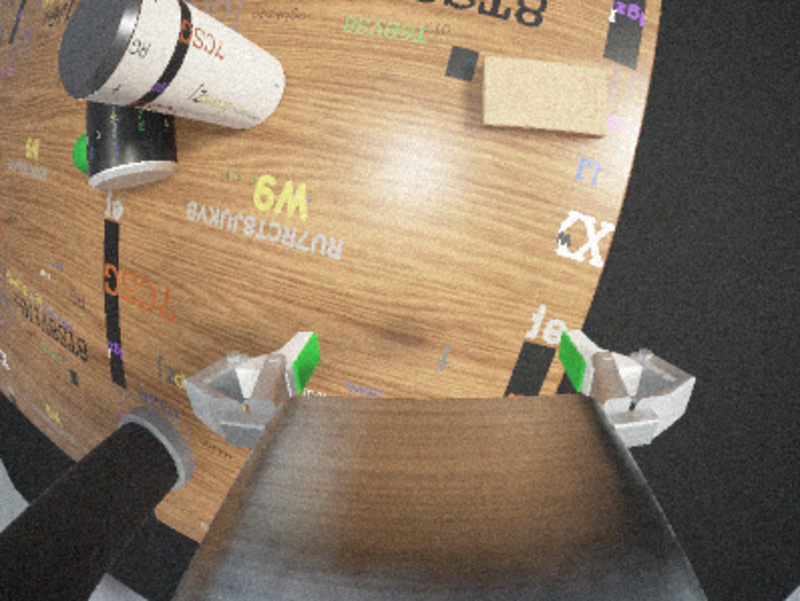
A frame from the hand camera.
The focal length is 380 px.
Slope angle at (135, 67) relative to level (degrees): 90
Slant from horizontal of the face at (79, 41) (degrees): 0
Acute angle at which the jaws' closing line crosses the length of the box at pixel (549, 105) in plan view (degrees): 2
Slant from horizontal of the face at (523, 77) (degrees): 0
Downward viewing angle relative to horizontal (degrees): 71
